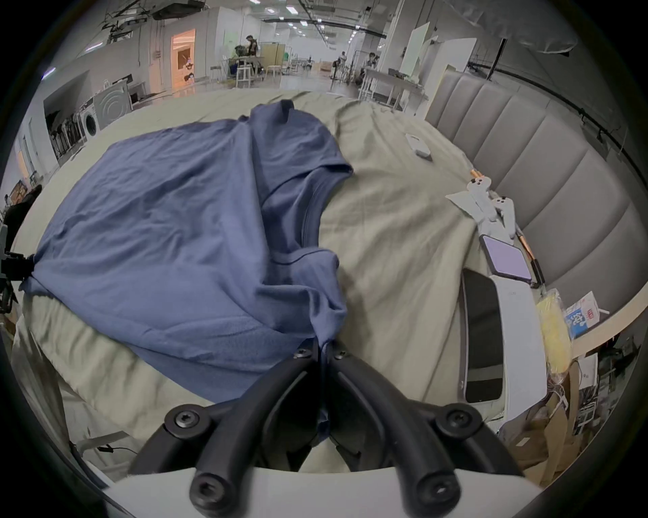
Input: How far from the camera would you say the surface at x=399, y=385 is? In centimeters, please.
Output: Close to 12.5 cm.
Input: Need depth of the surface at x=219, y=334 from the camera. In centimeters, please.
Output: I'd estimate 11.2 cm.
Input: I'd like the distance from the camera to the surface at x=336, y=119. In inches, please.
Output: Looks like 16.4 in.
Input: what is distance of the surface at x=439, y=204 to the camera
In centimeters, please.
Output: Somewhere near 28.0 cm.
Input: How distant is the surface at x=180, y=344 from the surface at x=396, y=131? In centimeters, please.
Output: Estimated: 65.1 cm.
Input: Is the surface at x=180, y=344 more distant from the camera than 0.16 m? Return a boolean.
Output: False
